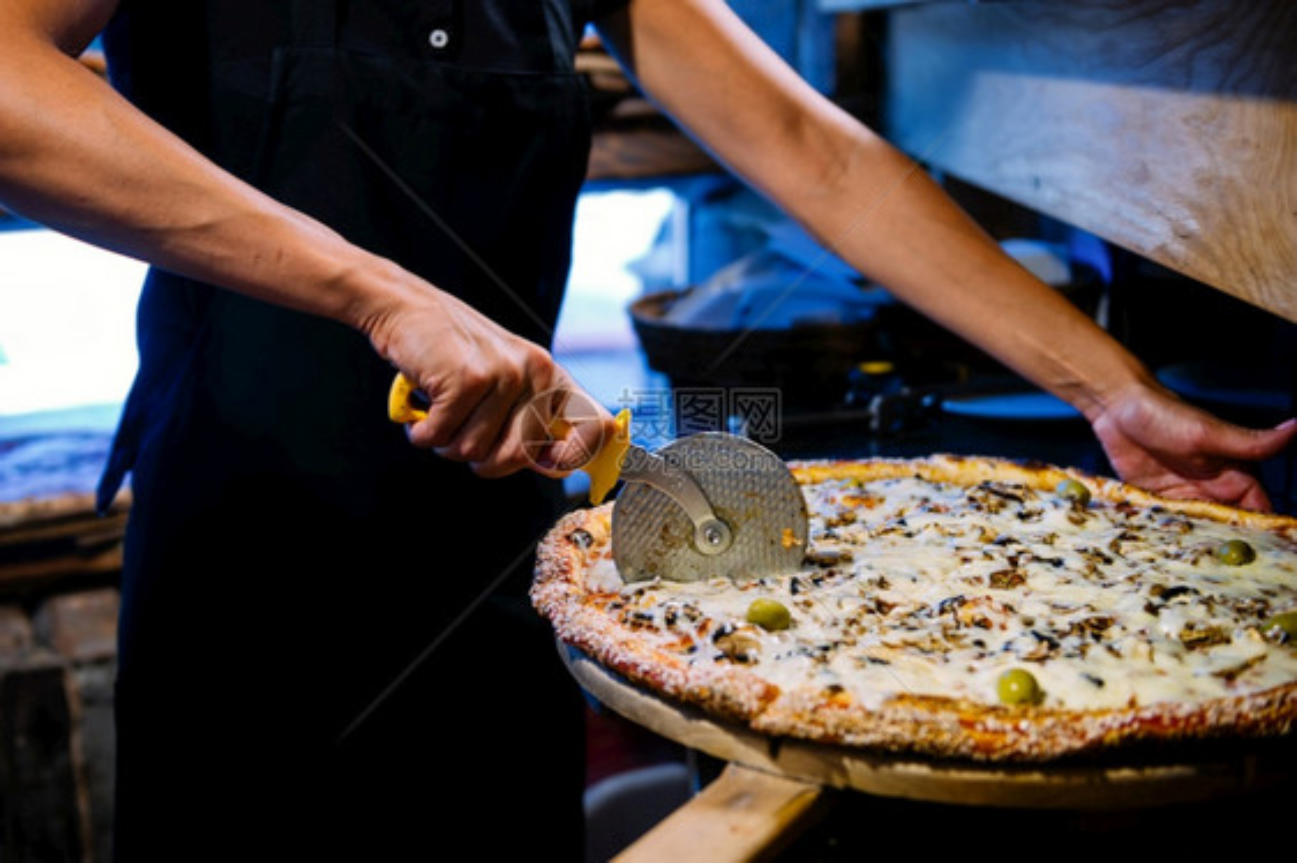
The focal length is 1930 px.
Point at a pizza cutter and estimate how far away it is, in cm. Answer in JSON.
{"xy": [688, 501], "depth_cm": 102.9}
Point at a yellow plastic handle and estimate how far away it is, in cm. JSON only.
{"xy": [557, 430], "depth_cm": 97.0}
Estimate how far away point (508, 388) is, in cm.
93.1
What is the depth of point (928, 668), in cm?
93.3
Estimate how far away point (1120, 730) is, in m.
0.846
